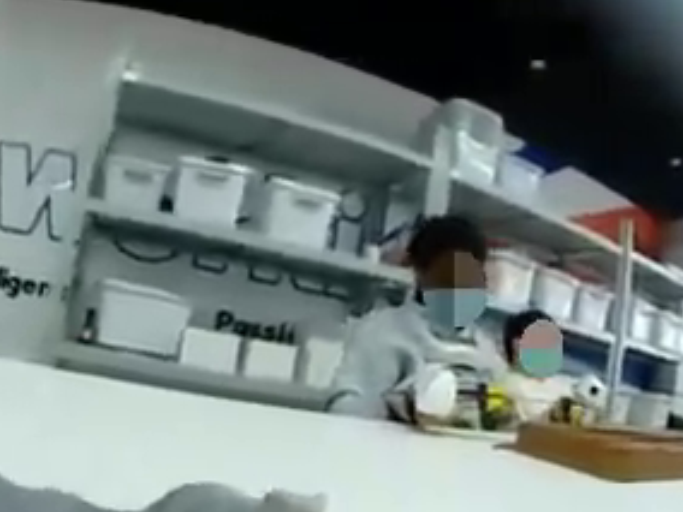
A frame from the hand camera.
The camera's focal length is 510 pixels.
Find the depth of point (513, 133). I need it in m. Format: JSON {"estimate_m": 3.57}
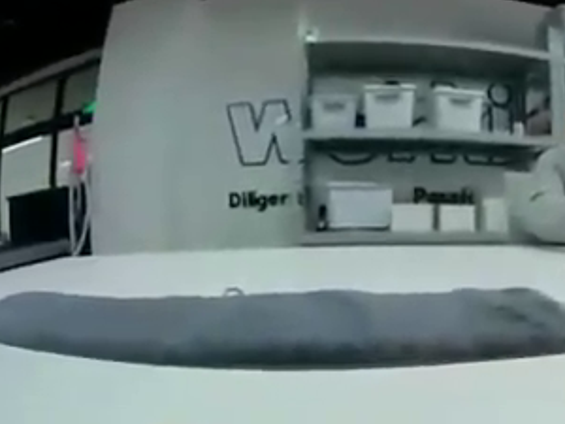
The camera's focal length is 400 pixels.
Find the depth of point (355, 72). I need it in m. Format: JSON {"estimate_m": 2.65}
